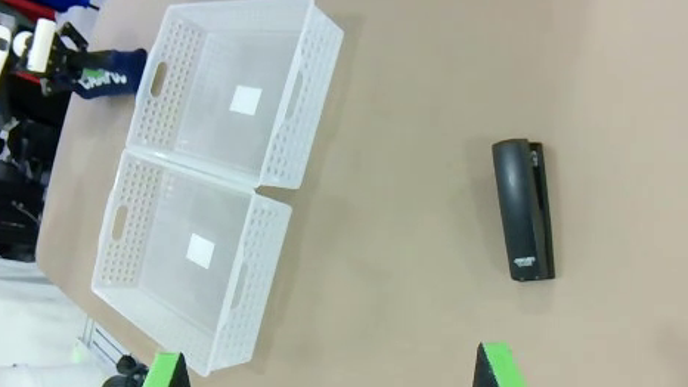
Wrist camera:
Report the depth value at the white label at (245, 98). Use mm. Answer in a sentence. Along the camera's viewing axis, the white label at (245, 98) is 690mm out.
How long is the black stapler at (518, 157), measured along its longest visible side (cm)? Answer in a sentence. The longest side of the black stapler at (518, 157) is approximately 11.4cm.
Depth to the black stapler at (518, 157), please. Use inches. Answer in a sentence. The distance between the lens and the black stapler at (518, 157) is 16.0in.
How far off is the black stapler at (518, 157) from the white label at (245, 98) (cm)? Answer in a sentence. The vector from the white label at (245, 98) to the black stapler at (518, 157) has a length of 39.7cm.
